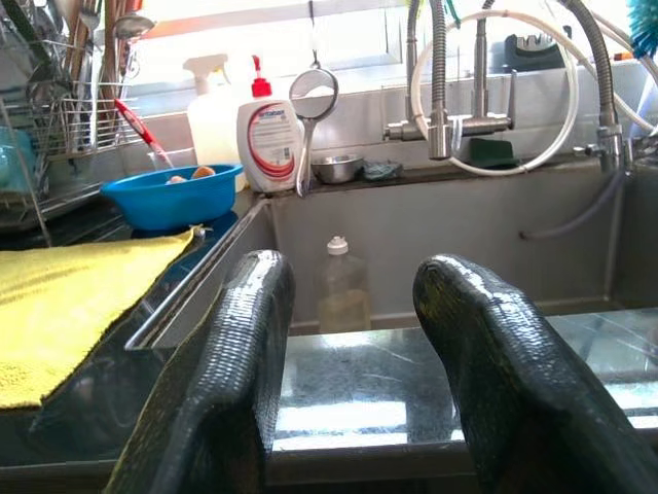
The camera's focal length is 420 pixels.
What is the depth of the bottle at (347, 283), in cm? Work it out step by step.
Physical size: about 7.2 cm
Edge pixels: (317, 285), (366, 282)
Size in pixels = sqrt((366 - 317)^2 + (285 - 282)^2) = 49 px
Depth = focal length * physical size / size in pixels = 420 * 7.2 / 49 = 61.7 cm
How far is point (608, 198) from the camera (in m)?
0.599
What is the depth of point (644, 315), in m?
0.197
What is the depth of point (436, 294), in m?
0.091
